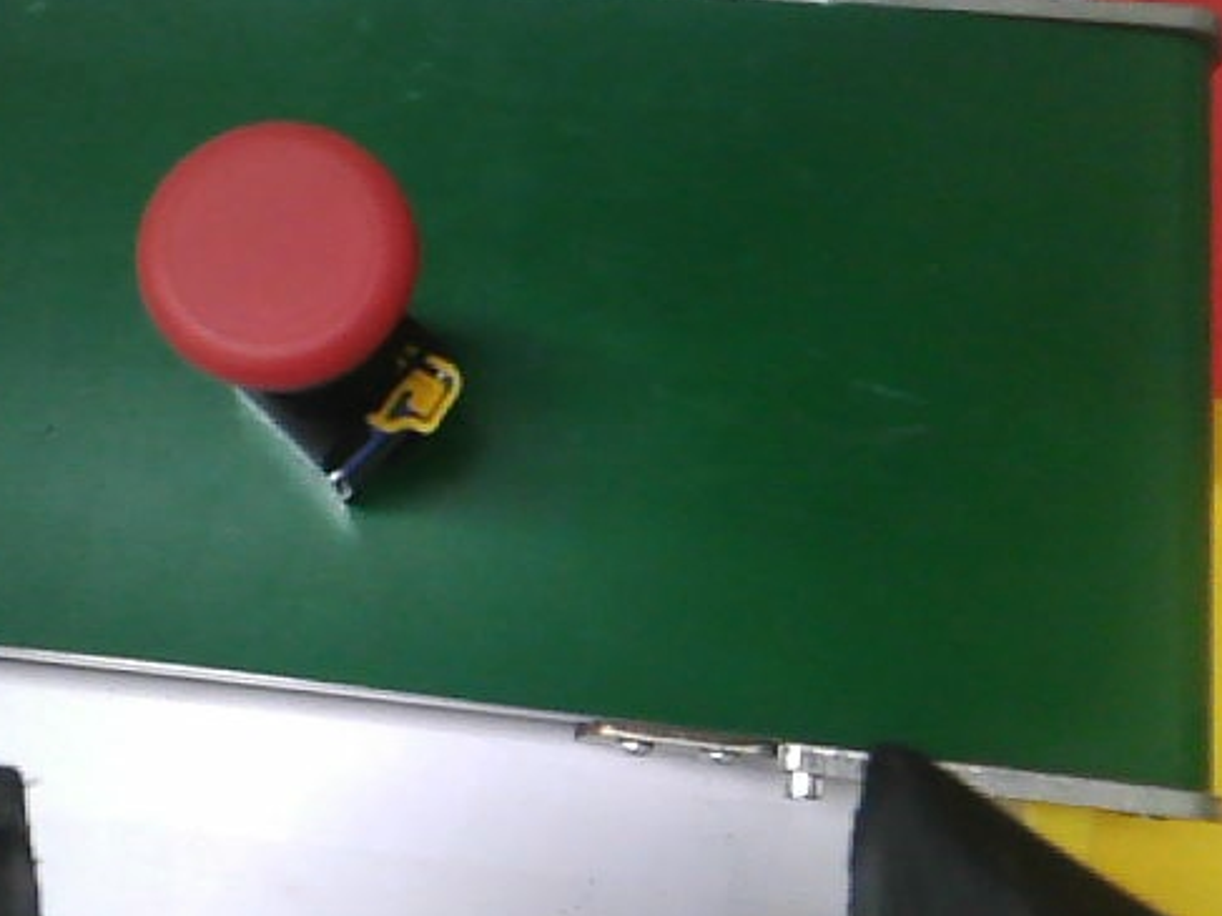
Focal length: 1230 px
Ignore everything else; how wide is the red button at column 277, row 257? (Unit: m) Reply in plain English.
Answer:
To grasp the red button at column 277, row 257, the gripper must open about 0.038 m.
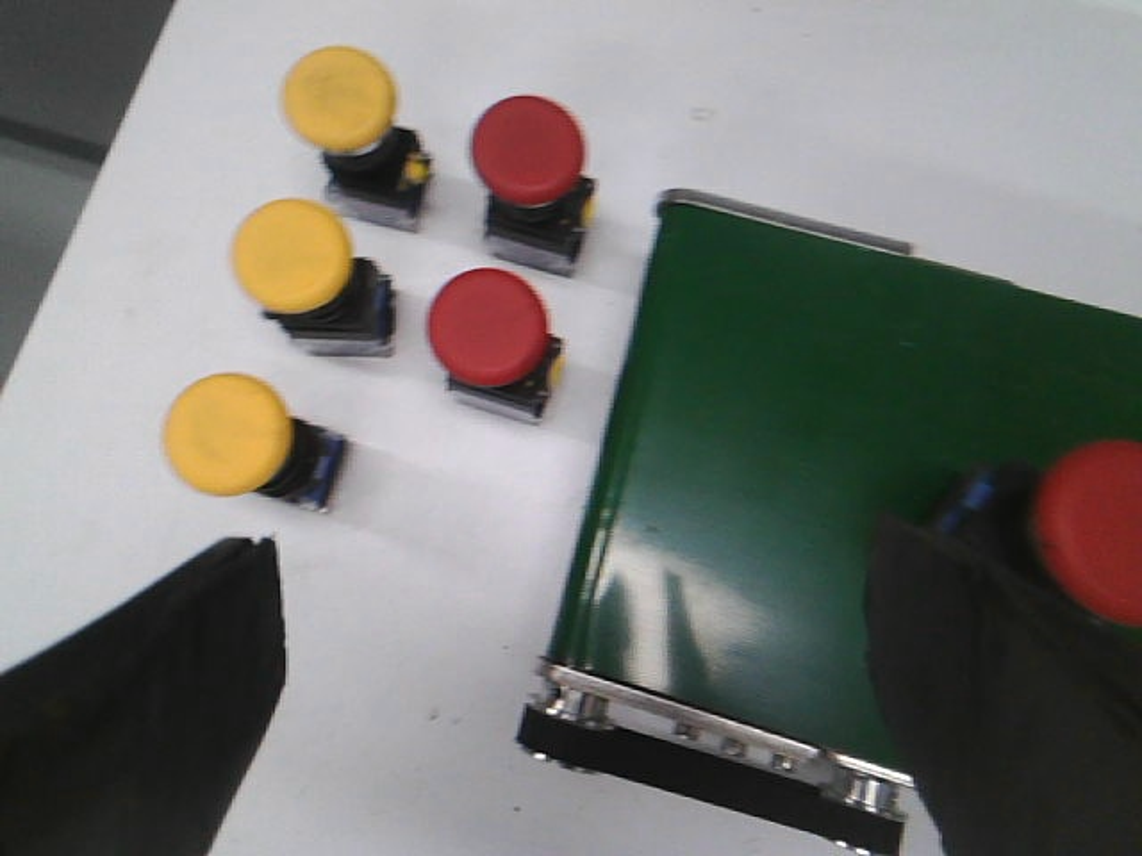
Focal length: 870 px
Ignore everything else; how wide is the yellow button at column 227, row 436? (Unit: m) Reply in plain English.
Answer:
To grasp the yellow button at column 227, row 436, the gripper must open about 0.036 m.
